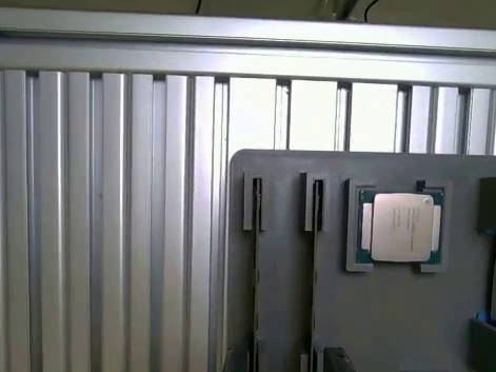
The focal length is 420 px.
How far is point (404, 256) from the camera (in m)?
0.255
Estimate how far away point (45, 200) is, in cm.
27.0
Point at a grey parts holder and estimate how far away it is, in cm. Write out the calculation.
Location: (398, 318)
Edge pixels: (228, 280), (490, 287)
Size in pixels = √((490 - 228)² + (287 - 280)²) = 262 px
Real size ≈ 17.3 cm
Depth = focal length · real size / size in pixels = 420 · 17.3 / 262 = 27.7 cm
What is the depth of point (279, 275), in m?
0.267
